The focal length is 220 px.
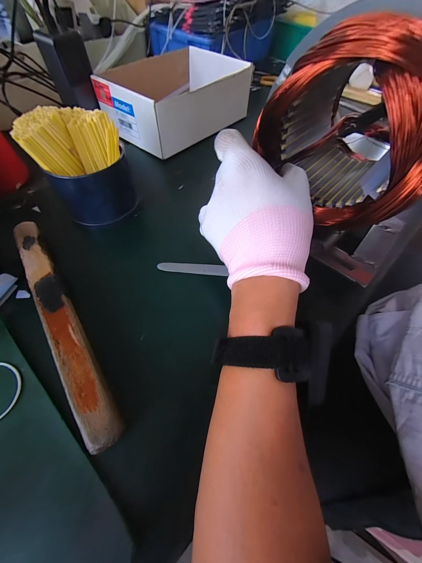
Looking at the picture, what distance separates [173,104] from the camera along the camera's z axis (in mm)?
345

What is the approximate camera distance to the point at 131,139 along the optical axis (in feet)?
1.367

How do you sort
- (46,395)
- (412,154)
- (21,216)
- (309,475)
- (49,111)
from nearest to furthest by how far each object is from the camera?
1. (309,475)
2. (412,154)
3. (46,395)
4. (49,111)
5. (21,216)

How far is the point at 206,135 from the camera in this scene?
0.436 meters

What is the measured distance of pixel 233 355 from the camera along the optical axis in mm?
159

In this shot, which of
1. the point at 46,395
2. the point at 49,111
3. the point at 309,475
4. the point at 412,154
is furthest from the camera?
the point at 49,111

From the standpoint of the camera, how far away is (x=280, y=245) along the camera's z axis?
16.9 centimetres

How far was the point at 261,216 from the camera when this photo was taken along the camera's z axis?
17.3 centimetres

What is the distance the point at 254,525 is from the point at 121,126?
540mm

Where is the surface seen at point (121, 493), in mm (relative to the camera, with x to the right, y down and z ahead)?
(-65, 155, 153)

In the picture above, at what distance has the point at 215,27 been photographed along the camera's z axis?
50.5cm

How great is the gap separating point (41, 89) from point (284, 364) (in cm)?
61.2

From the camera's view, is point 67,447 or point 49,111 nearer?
point 67,447

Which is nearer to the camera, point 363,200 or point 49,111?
point 363,200

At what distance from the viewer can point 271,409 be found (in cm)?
14.2

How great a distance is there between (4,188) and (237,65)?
0.472 meters

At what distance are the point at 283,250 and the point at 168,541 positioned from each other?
223 millimetres

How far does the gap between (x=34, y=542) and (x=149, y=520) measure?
3.04 inches

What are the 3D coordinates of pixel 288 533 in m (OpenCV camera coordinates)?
(0.042, 0.135, 0.113)

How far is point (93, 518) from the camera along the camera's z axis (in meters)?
0.144

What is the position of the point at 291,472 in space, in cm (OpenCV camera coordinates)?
(4.9, 11.7, 13.1)

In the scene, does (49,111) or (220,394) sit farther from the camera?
(49,111)

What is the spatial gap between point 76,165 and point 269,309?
28.2cm
